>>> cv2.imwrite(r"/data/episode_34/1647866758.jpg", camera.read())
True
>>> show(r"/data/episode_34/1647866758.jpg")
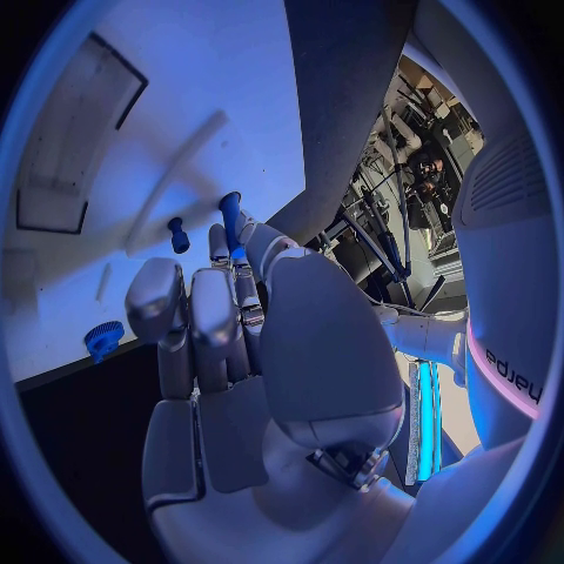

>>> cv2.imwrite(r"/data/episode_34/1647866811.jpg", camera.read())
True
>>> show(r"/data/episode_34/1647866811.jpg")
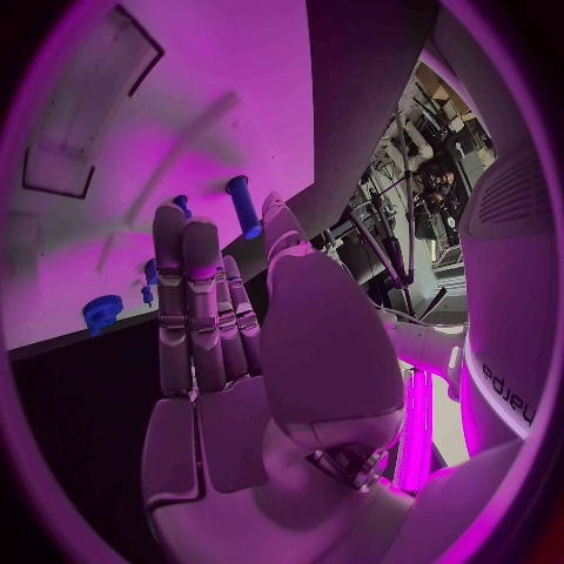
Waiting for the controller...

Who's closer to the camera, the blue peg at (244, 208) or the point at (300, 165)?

the blue peg at (244, 208)

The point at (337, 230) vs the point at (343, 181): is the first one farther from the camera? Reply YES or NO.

YES

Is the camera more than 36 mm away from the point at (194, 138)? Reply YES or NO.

YES

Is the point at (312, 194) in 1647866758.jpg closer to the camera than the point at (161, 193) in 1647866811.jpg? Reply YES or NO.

NO

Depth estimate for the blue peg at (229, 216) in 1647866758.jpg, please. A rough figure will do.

about 123 mm

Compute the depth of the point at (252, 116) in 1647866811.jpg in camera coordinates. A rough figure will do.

about 84 mm

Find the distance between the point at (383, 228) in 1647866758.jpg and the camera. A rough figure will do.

about 578 mm

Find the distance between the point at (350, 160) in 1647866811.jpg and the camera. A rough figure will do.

about 209 mm

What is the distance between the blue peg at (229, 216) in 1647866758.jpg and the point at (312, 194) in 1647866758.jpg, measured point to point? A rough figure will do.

about 194 mm

